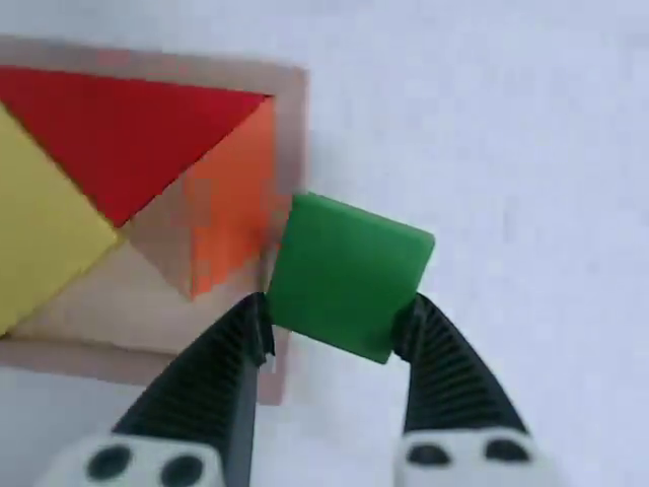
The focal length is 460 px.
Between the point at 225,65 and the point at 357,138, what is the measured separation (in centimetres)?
5.1

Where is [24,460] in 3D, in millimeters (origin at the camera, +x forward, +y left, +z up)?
(207, 133, -101)

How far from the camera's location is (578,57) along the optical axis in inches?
6.06

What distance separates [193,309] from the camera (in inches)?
7.05

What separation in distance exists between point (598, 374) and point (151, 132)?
19.1 cm

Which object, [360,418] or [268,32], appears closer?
[268,32]

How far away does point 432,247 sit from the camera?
0.389ft

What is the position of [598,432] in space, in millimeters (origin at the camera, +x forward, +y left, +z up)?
(188, -115, -80)

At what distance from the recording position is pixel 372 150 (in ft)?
0.541

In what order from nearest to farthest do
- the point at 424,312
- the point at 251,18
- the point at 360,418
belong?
the point at 424,312 < the point at 251,18 < the point at 360,418

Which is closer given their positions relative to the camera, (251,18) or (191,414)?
(191,414)

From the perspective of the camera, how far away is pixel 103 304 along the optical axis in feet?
0.590

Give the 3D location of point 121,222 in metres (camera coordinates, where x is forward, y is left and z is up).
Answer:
(0.167, 0.072, 0.005)

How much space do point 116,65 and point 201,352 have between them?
0.109 meters

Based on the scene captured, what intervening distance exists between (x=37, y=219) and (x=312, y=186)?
3.93 inches

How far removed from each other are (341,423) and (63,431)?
0.120 m

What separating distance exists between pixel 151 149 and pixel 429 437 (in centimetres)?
13.0

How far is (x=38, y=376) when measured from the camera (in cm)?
19.2

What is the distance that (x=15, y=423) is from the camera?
0.200 meters

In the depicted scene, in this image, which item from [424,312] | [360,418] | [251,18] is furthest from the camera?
[360,418]

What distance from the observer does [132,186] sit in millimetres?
164

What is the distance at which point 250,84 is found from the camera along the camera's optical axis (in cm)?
15.9

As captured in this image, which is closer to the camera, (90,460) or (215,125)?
(90,460)
